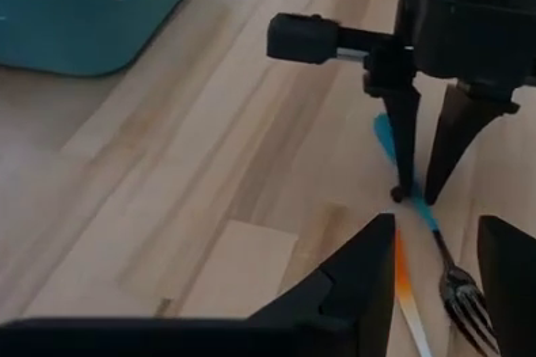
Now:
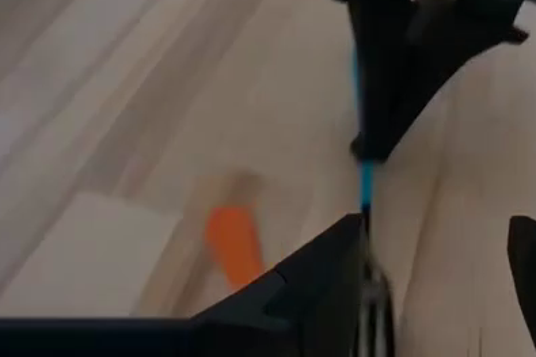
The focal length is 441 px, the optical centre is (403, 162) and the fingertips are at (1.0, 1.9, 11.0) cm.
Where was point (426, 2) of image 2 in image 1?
[453, 92]
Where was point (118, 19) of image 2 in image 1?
[236, 101]
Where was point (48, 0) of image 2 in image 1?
[189, 88]
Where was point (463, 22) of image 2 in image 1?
[478, 102]
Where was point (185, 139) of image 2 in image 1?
[293, 184]
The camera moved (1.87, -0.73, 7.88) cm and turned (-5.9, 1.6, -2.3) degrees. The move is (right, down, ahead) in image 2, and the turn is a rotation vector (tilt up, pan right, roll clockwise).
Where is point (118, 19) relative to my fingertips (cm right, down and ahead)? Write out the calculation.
In image 1: (236, 101)
Lens distortion: small
Without the rotation = (236, 101) rotated by (5.9, -1.6, 2.3) degrees = (222, 46)
Disparity in x = 222 - 118 = 104 px
Pixels from centre = 222 - 403 = -181 px
Depth = (focal length · move right - pixels from centre · move ahead) / disparity = (441 · 1.87 - (-181) · 7.88) / 104 = (824.67 - (-1426.28)) / 104 = 2250.95 / 104 = 21.6 cm
Right of the camera ≈ -14.1 cm
Down from the camera ≈ -7.1 cm
Offset = (right, down, depth) - fingertips = (-14.1, -7.1, 21.6) - (1.0, 1.9, 11.0) = (-15.1, -9.0, 10.6) cm
Between the fingers? no
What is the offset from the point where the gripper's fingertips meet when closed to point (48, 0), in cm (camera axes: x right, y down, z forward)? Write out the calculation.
In image 1: (189, 88)
Lens distortion: small
Without the rotation = (189, 88) rotated by (5.9, -1.6, 2.3) degrees = (172, 30)
Disparity in x = 172 - 48 = 124 px
Pixels from centre = 172 - 403 = -231 px
Depth = (focal length · move right - pixels from centre · move ahead) / disparity = (441 · 1.87 - (-231) · 7.88) / 124 = (824.67 - (-1820.28)) / 124 = 2644.95 / 124 = 21.3 cm
Right of the camera ≈ -17.4 cm
Down from the camera ≈ -8.0 cm
Offset = (right, down, depth) - fingertips = (-17.4, -8.0, 21.3) - (1.0, 1.9, 11.0) = (-18.4, -9.9, 10.3) cm
Between the fingers? no
